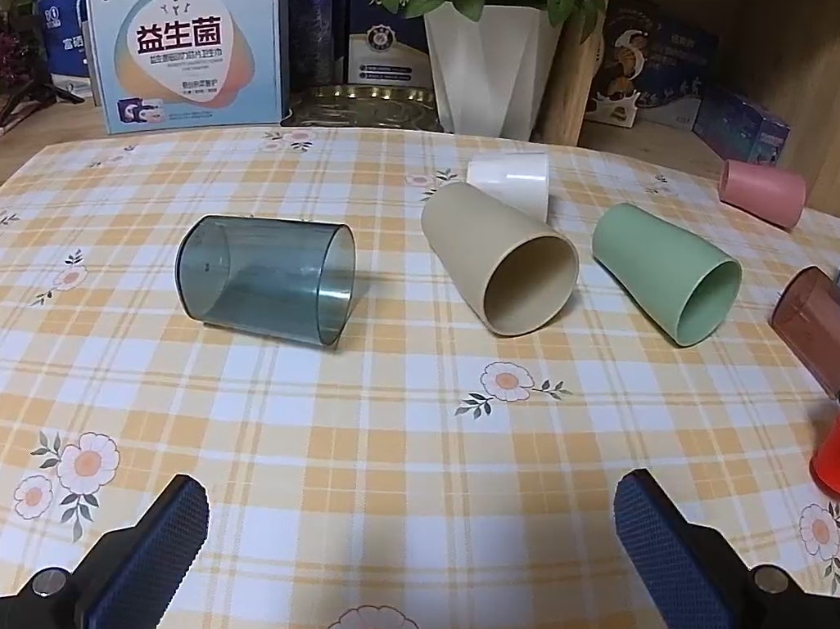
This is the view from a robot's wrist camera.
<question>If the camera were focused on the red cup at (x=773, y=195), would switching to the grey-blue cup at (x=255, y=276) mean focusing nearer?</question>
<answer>yes</answer>
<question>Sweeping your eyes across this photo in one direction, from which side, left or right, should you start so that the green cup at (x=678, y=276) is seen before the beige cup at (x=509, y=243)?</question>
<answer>right</answer>
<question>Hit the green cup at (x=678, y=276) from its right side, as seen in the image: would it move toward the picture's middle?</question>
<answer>yes</answer>
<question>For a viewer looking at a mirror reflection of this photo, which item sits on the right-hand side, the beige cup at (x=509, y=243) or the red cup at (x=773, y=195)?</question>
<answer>the beige cup</answer>
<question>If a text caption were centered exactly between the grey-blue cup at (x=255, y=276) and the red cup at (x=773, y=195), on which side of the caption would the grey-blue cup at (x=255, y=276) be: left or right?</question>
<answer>left</answer>
